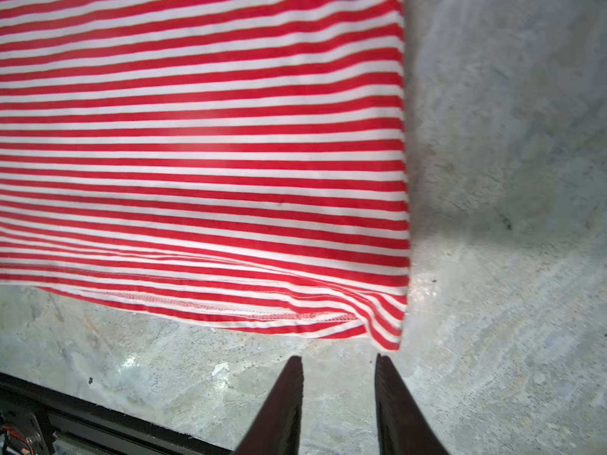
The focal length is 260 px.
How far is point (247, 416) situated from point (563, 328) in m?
0.230

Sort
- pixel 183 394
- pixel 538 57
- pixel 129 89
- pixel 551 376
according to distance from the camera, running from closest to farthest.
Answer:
pixel 538 57
pixel 551 376
pixel 129 89
pixel 183 394

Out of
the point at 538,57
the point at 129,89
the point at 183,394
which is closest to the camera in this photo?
the point at 538,57

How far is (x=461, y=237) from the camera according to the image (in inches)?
5.09

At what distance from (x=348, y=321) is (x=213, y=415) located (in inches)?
6.38

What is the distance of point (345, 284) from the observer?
0.446ft

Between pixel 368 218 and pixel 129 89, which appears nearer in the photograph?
pixel 368 218

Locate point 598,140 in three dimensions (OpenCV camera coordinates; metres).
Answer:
(0.132, -0.036, 0.100)

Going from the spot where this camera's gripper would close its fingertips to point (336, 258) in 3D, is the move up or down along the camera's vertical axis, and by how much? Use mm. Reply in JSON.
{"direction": "up", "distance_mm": 34}

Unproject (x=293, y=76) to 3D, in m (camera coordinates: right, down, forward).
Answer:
(-0.004, -0.071, 0.129)

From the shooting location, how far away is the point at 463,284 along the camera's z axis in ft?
0.441

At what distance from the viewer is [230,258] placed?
0.166 m

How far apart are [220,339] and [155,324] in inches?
2.46

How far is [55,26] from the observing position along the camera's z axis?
0.586 feet

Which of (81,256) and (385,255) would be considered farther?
(81,256)

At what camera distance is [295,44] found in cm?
12.7

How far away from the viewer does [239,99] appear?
5.65 inches

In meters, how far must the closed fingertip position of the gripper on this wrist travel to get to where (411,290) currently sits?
0.075

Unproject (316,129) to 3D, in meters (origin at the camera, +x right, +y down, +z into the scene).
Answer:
(0.007, -0.047, 0.131)

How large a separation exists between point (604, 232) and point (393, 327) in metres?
0.112

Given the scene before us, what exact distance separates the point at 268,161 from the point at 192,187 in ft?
0.182

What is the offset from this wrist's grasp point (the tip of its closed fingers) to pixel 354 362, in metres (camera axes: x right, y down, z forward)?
(0.024, 0.036, 0.077)

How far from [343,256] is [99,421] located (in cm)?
33.0

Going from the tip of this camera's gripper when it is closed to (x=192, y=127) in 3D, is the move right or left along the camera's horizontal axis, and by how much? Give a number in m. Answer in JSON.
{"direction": "left", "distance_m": 0.076}

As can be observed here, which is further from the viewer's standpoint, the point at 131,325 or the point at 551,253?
the point at 131,325

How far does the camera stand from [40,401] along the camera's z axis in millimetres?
320

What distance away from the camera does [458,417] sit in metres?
0.154
